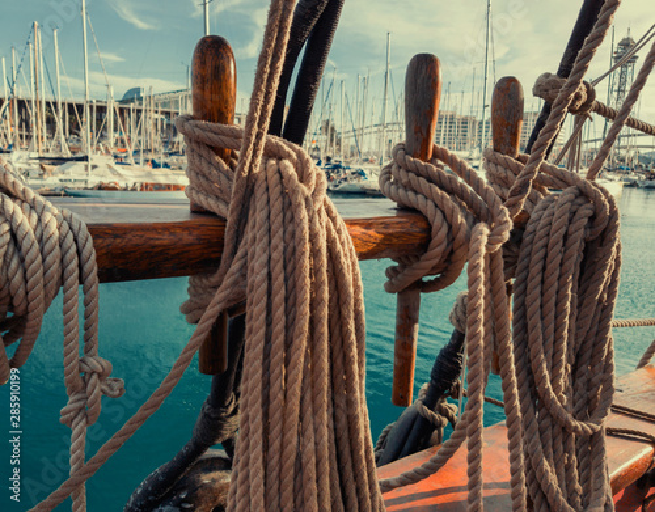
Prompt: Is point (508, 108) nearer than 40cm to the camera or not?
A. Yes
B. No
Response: B.

